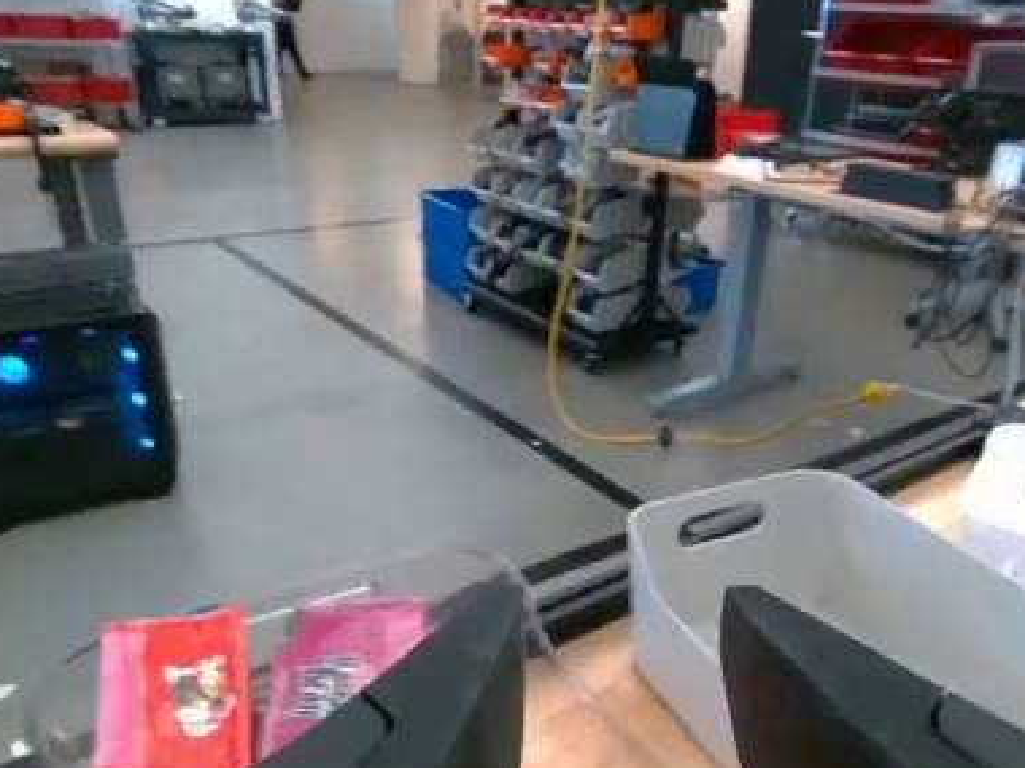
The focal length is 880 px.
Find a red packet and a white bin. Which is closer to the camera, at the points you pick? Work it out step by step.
Red packet: at (173, 745), depth ≈ 22.6 cm
White bin: at (832, 551), depth ≈ 47.9 cm
Depths: 22.6 < 47.9
Answer: red packet
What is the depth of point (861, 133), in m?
4.94
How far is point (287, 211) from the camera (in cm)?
502.8
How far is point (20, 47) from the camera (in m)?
5.55
